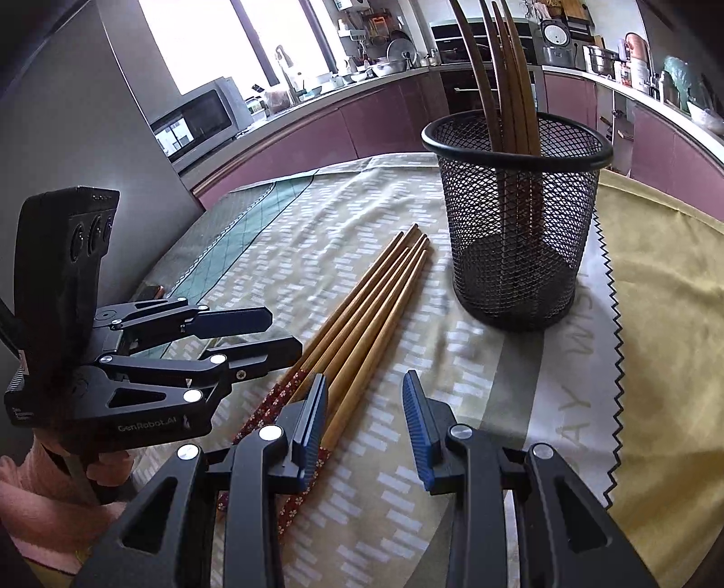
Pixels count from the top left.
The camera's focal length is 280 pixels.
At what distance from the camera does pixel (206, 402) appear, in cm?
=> 9.6 cm.
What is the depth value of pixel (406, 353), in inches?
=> I'd estimate 5.9 in.
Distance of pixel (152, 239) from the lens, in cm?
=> 43.6 cm, roughly.
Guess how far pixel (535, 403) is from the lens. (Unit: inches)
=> 4.2 in or so.
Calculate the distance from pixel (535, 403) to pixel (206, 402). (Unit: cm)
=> About 14.5 cm, straight-line.
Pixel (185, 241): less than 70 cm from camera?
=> Yes
